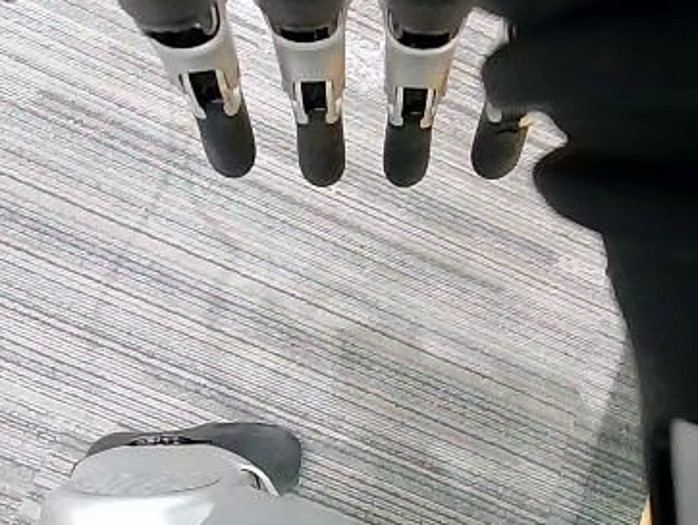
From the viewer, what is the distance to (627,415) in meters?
0.592

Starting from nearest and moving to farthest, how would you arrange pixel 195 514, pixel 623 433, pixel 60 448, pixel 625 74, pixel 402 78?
pixel 625 74
pixel 402 78
pixel 195 514
pixel 60 448
pixel 623 433

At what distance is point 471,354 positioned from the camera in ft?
1.927

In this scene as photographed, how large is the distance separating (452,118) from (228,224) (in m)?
0.277

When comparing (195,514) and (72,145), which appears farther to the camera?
(72,145)

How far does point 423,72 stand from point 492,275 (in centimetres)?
50.2

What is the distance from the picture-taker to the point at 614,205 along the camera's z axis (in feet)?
0.182

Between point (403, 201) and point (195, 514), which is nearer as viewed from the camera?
point (195, 514)

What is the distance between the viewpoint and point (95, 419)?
527 millimetres

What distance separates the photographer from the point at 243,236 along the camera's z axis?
0.587 metres

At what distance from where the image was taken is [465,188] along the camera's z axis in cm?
63.4

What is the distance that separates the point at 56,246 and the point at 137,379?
0.147 meters

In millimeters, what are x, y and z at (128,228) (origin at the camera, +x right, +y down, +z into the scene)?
(-211, -32, 572)

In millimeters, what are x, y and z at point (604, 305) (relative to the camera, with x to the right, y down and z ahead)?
(278, 48, 617)

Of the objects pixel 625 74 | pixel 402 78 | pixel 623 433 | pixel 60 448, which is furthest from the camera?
pixel 623 433

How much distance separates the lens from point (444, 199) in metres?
0.627

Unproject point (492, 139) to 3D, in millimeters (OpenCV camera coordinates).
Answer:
(40, -33, 157)

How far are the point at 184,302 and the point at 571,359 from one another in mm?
399

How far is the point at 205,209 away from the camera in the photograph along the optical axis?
58.7cm

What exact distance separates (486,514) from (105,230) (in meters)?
0.457

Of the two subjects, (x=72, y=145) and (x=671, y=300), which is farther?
(x=72, y=145)

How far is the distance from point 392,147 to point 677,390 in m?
0.127

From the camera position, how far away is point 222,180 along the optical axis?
0.598 metres
